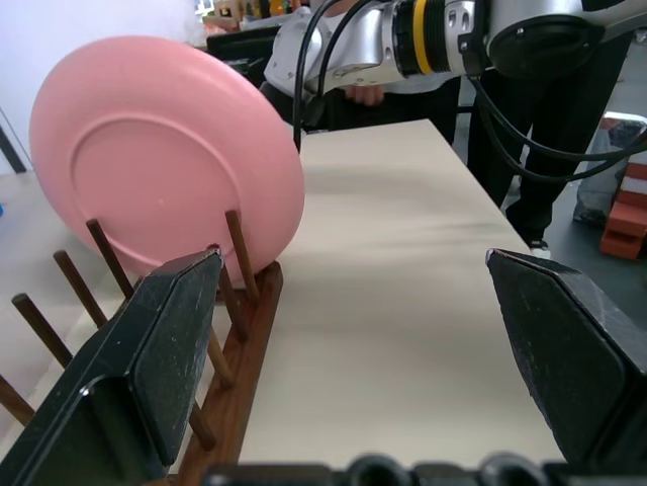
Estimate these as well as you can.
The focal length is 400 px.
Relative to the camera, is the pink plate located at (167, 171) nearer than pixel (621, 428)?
no

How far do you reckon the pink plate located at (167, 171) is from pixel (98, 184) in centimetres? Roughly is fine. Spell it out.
six centimetres

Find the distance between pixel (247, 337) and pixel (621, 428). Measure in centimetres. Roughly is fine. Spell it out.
twenty-six centimetres

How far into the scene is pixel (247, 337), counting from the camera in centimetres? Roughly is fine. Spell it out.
twenty-nine centimetres

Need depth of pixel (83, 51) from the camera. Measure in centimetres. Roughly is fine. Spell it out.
twenty-four centimetres

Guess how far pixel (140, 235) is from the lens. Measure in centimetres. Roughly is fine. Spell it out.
thirty centimetres

